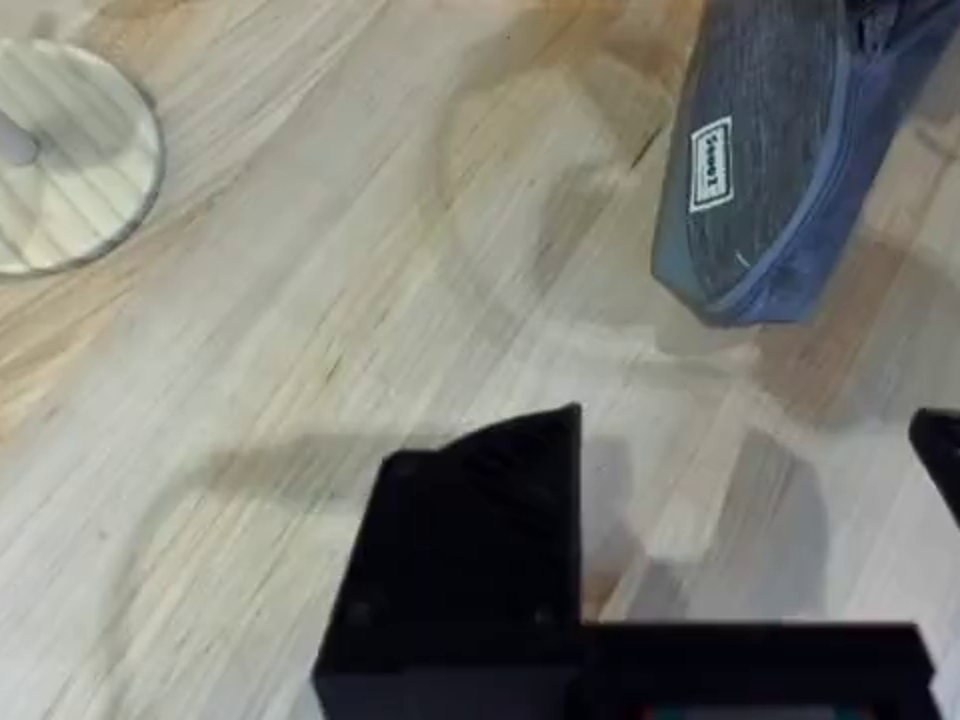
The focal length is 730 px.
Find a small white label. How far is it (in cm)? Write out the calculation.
Position in the image: (713, 139)
Edges: (712, 125), (712, 207)
Size in pixels = 207 - 125 = 82 px
Real size ≈ 3.6 cm
Depth = focal length · real size / size in pixels = 730 · 3.6 / 82 = 32.0 cm
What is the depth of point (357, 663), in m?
0.118
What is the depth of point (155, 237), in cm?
29.9
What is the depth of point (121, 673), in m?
0.264
